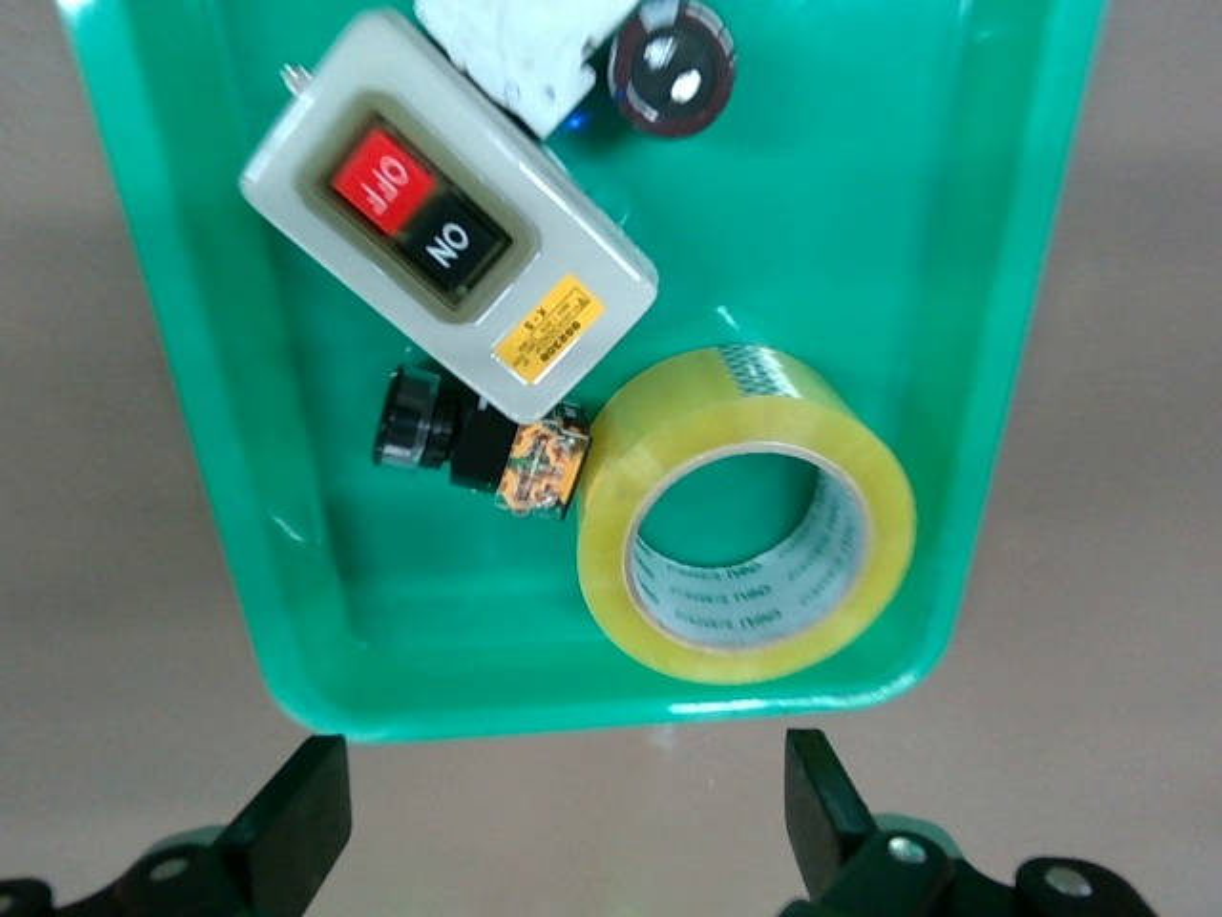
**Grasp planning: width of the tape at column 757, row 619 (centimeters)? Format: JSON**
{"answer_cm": 10.7}

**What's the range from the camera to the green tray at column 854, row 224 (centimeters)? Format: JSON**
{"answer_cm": 24.0}

